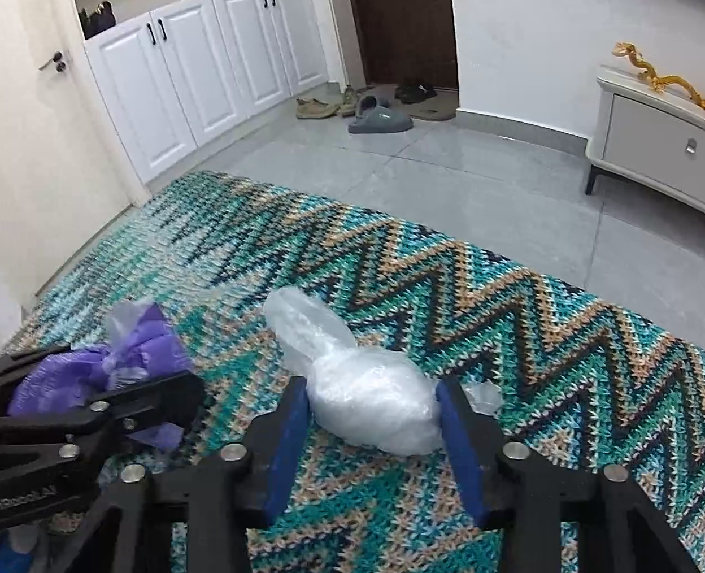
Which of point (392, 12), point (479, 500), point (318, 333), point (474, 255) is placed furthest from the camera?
point (392, 12)

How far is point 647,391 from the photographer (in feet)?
0.325

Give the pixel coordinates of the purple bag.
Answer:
(57, 385)

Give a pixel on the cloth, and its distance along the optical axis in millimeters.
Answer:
(549, 329), 133 millimeters

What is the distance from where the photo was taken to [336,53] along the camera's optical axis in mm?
1908

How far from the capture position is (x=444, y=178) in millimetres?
1118

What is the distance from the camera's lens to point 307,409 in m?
0.111

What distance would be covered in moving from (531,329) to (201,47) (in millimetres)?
1937

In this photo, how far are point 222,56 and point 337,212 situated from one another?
1849 millimetres

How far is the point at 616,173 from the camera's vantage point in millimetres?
818

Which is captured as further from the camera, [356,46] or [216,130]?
[356,46]

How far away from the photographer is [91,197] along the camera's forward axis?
4.436 ft

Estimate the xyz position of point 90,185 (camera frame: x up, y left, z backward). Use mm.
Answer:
(515, 1327, -1323)

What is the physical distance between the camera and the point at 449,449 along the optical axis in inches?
3.61

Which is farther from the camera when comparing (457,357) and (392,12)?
(392,12)

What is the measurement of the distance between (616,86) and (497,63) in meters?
0.574

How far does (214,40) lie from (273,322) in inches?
75.94

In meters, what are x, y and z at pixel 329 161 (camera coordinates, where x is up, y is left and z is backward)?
(0.516, 0.099, -1.369)

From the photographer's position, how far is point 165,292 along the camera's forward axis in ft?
0.672
